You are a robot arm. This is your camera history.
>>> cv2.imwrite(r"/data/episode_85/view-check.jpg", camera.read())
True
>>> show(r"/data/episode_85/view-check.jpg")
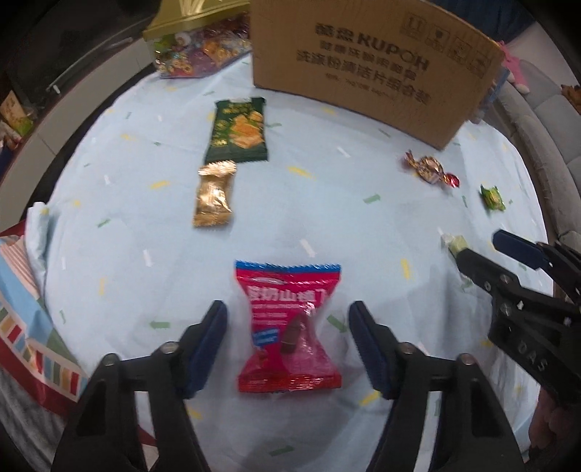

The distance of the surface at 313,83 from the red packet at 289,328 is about 22 centimetres.
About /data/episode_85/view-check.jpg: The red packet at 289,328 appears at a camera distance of 10 centimetres.
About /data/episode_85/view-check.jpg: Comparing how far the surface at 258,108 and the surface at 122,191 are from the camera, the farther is the surface at 258,108.
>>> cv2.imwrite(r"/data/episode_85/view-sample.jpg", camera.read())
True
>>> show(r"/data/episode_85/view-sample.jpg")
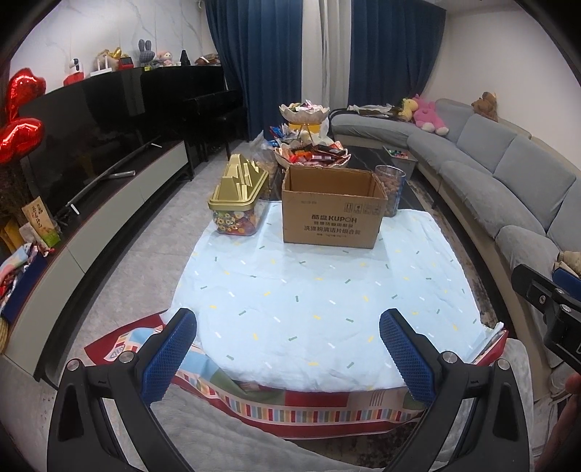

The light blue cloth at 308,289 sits 46 centimetres from the camera.
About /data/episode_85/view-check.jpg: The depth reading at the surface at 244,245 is 14 centimetres.
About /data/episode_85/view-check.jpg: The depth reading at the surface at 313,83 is 18 centimetres.
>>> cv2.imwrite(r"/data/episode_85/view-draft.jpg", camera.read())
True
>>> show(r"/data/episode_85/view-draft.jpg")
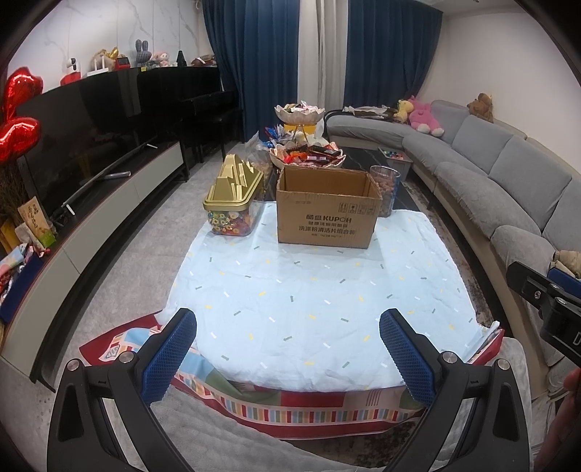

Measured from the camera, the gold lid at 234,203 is 52 centimetres away.
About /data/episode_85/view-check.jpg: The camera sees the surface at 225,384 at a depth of 11 centimetres.
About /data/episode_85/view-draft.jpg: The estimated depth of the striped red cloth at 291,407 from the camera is 37 centimetres.
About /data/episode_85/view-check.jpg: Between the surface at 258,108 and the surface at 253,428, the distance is 26 centimetres.
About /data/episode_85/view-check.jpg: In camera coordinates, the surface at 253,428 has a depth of 10 centimetres.
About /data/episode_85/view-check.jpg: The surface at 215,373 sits 11 centimetres from the camera.
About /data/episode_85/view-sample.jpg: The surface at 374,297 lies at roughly 43 centimetres from the camera.
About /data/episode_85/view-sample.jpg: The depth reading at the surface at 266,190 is 67 centimetres.
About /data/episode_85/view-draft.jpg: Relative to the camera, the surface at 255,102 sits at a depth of 232 centimetres.
